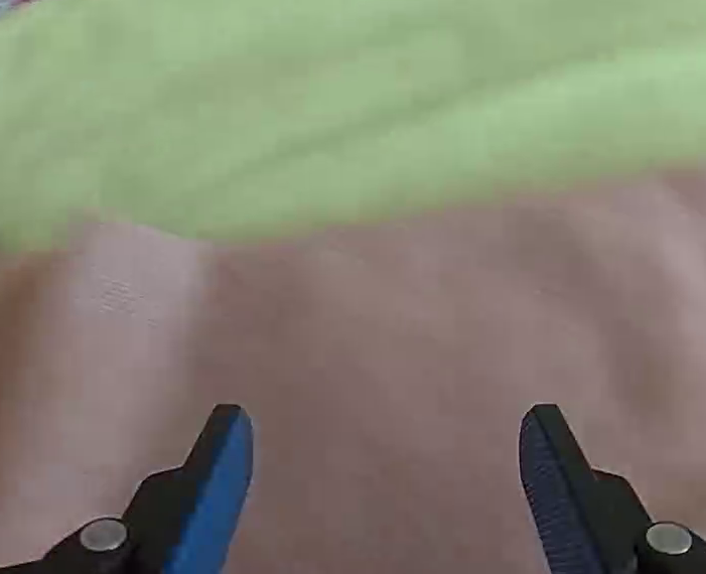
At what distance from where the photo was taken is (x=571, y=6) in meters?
0.298

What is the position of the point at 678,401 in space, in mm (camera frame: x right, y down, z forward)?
(104, 38, 180)

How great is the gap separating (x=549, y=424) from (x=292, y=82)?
9.36 inches

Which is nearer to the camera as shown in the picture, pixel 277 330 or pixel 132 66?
pixel 277 330

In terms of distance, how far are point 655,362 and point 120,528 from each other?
0.569 feet

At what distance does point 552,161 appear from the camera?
276mm

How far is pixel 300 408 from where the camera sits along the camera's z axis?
7.92 inches

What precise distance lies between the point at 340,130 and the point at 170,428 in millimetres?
158

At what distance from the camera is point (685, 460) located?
0.167 m

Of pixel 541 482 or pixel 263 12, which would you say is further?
pixel 263 12

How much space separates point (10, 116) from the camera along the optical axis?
300 millimetres

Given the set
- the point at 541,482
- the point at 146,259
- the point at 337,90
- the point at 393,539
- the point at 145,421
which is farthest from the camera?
the point at 337,90

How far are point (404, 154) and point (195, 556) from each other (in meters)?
0.227

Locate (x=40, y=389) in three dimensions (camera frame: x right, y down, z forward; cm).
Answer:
(-12.0, 4.0, 21.8)

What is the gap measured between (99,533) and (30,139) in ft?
0.897

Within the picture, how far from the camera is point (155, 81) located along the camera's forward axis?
295mm

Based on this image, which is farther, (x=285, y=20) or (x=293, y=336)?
(x=285, y=20)

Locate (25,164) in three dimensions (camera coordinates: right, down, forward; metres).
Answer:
(-0.167, -0.060, 0.284)

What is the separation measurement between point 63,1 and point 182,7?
0.309 ft

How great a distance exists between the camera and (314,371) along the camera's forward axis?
20.9 cm

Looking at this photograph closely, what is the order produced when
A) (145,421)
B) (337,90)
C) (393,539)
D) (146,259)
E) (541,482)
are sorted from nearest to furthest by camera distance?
(541,482)
(393,539)
(145,421)
(146,259)
(337,90)

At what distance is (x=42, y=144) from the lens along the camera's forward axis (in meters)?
0.287

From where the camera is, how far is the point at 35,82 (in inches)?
12.11
